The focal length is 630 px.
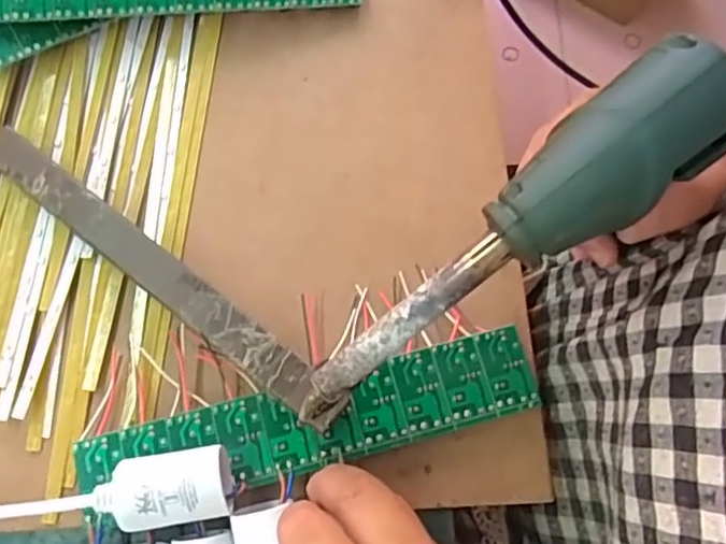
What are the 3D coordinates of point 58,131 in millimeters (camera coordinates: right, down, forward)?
(-160, -74, 324)

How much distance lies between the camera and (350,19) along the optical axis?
35.2cm

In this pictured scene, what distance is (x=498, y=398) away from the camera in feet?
0.951

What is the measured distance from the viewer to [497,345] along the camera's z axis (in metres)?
0.296

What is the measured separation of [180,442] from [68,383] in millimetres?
63

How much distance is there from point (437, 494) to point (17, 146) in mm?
262

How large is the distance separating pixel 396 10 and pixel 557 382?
0.724 feet

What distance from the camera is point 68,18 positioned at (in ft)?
1.041

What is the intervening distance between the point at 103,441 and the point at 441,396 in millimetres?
151

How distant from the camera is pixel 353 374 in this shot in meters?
0.225

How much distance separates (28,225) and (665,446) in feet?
0.982

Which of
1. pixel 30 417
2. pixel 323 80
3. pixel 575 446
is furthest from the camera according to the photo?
pixel 323 80

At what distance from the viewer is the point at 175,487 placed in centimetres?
24.1

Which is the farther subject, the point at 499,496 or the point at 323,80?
the point at 323,80

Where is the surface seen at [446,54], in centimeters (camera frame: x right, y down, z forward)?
(4.6, -12.1, 35.5)

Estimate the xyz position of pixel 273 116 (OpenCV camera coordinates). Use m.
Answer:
(-0.048, -0.084, 0.340)

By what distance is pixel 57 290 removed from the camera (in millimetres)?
297

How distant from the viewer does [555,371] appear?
12.50 inches

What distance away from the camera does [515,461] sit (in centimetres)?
29.4

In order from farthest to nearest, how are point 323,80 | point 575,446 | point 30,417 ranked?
point 323,80
point 575,446
point 30,417

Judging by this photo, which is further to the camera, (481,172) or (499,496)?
(481,172)

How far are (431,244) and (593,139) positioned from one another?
125 millimetres
